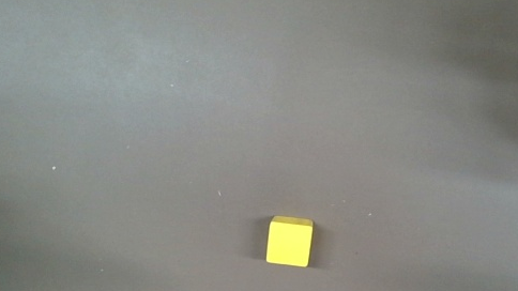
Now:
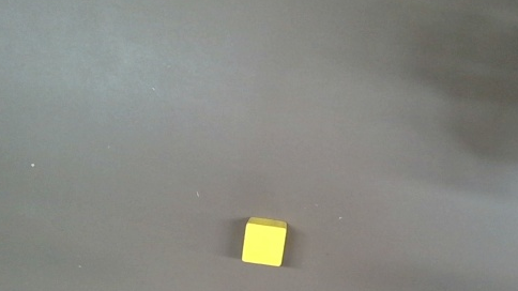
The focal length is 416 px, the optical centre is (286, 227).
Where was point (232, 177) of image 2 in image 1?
[255, 174]
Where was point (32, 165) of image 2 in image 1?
[53, 168]
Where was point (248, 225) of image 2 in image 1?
[272, 224]
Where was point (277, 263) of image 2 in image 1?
[303, 264]
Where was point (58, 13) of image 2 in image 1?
[75, 12]
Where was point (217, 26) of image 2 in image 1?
[236, 17]
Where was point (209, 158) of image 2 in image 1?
[230, 155]
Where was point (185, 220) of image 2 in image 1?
[207, 221]
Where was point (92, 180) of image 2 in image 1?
[112, 181]
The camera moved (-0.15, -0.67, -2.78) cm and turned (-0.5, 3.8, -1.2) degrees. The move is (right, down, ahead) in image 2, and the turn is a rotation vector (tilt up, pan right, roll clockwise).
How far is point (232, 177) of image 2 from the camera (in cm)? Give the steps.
Match in image 1: (255, 174)
Lens distortion: small
Without the rotation = (255, 174) rotated by (0.5, -3.8, 1.2) degrees = (228, 169)
Disparity in y = 169 - 177 = -8 px, too small to triangulate
Depth by eye ≈ 54.5 cm
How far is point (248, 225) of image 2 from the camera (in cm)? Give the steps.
Match in image 1: (272, 224)
Lens distortion: small
Without the rotation = (272, 224) rotated by (0.5, -3.8, 1.2) degrees = (244, 220)
Disparity in y = 220 - 225 = -5 px, too small to triangulate
Depth by eye ≈ 50.8 cm
